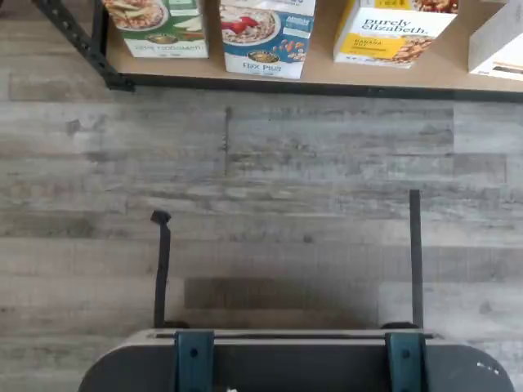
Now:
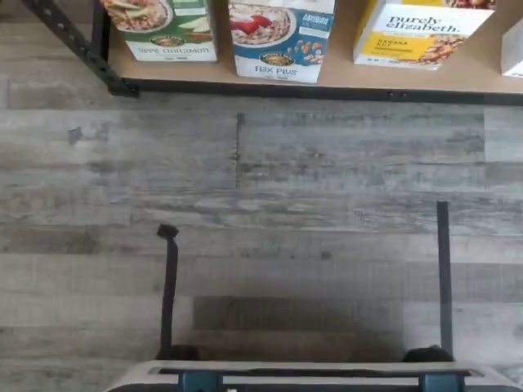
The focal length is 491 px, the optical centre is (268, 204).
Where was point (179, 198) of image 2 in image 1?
[171, 185]
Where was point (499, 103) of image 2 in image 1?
[467, 99]
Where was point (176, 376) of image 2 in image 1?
[172, 338]
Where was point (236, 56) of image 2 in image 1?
[226, 54]
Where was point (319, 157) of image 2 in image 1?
[303, 148]
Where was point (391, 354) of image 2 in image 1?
[367, 329]
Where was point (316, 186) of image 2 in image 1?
[299, 175]
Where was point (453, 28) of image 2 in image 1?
[421, 29]
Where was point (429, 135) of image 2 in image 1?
[403, 128]
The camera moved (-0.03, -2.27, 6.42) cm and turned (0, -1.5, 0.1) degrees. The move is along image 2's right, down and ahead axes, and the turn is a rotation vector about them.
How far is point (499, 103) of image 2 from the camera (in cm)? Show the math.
In image 1: (467, 99)
Lens distortion: small
Corrected for the turn = (467, 99) rotated by (0, 1.5, -0.1) degrees = (482, 97)
Shift in x = 482 - 499 = -17 px
Pixels from centre = 482 - 268 = 214 px
Depth = (focal length · move right - pixels from centre · move ahead) / shift = (491 · (-0.03) - 214 · 6.42) / (-17) = (-14.73 - 1373.88) / (-17) = -1388.61 / (-17) = 81.7 cm
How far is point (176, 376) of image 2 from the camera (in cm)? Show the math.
In image 1: (172, 338)
Lens distortion: small
Corrected for the turn = (172, 338) rotated by (0, 1.5, -0.1) degrees = (186, 338)
Shift in y = 338 - 376 = -38 px
Pixels from centre = 338 - 204 = 134 px
Depth = (focal length · move down - pixels from centre · move ahead) / shift = (491 · (-2.27) - 134 · 6.42) / (-38) = (-1114.57 - 860.28) / (-38) = -1974.85 / (-38) = 52.0 cm
